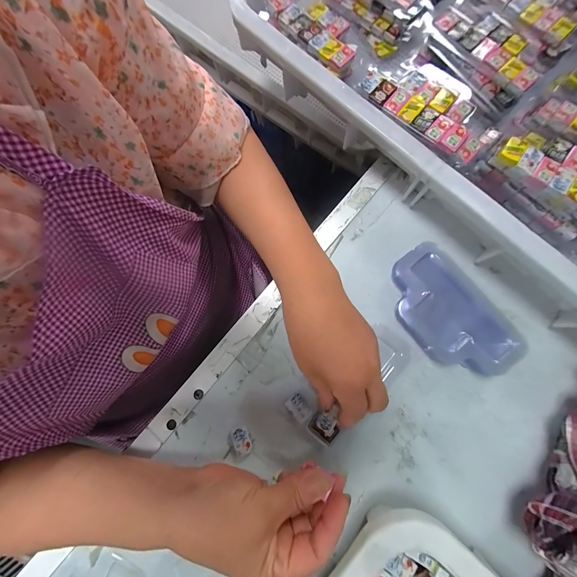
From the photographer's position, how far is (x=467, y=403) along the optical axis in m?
0.275

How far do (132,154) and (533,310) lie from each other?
1.309ft

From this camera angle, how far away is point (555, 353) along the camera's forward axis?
282 millimetres

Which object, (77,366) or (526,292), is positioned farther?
(526,292)

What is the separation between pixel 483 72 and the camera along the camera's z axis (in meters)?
0.269

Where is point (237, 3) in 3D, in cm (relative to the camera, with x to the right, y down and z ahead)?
(-5.5, -30.8, 29.1)

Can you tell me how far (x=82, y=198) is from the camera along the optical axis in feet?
0.522

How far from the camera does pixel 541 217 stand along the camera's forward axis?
10.57 inches

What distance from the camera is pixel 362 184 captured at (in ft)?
1.050

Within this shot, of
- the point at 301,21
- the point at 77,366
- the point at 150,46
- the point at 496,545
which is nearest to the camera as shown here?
the point at 150,46

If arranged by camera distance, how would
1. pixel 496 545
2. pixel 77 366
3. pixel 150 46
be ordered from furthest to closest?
pixel 496 545
pixel 77 366
pixel 150 46

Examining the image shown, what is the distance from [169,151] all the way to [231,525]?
0.937ft

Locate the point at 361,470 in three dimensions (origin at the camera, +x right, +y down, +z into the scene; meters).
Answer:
(0.072, 0.180, 0.266)

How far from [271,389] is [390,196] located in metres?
0.260

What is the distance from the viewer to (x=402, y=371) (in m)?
0.283

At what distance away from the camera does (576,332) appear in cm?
28.4

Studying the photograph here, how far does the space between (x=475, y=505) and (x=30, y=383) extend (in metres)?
0.389

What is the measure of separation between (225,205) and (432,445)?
31.8 cm

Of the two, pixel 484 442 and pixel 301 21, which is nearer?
pixel 484 442

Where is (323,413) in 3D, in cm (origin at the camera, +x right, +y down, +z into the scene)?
(3.4, 12.1, 26.1)

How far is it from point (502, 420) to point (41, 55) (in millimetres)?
437

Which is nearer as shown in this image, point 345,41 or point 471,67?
point 471,67

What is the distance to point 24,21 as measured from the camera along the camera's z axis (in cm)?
11.6
